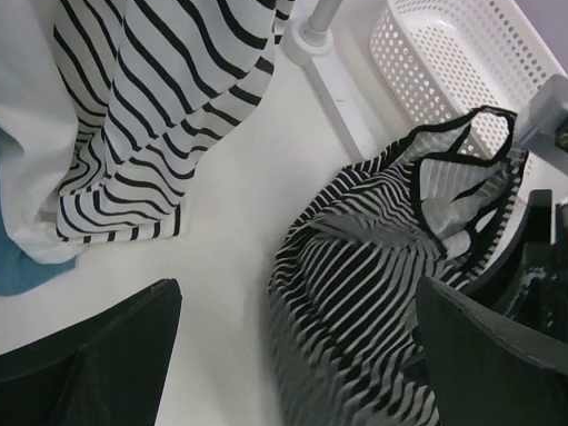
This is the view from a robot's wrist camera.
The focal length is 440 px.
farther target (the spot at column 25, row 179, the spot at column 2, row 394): spot at column 25, row 179
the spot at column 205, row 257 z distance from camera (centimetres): 41.4
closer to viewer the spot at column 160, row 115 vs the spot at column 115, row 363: spot at column 115, row 363
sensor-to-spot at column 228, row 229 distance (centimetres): 43.3
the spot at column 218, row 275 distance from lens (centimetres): 41.3
